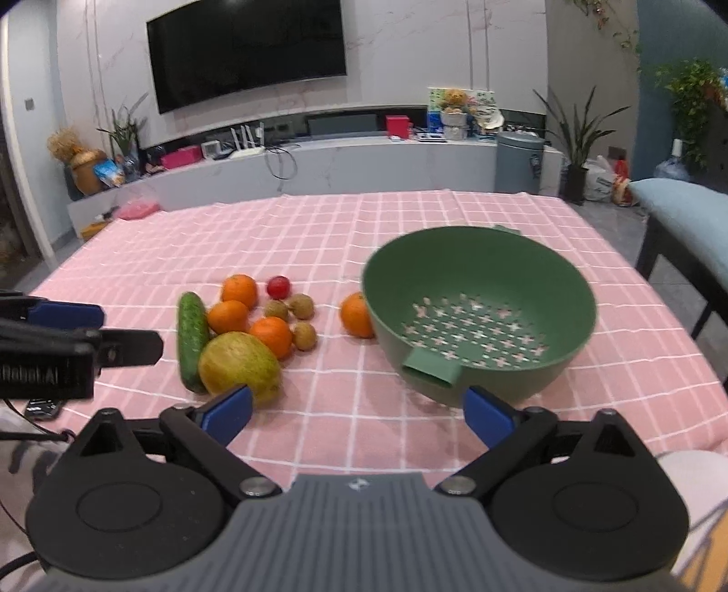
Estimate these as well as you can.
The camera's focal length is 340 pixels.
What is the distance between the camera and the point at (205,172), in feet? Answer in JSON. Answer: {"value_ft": 5.7}
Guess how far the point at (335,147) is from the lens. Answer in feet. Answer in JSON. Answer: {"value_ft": 5.4}
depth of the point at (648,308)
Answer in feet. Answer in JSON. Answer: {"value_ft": 1.1}
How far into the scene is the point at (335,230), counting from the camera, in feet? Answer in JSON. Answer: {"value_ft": 1.8}
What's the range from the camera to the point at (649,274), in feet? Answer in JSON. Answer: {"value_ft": 1.9}
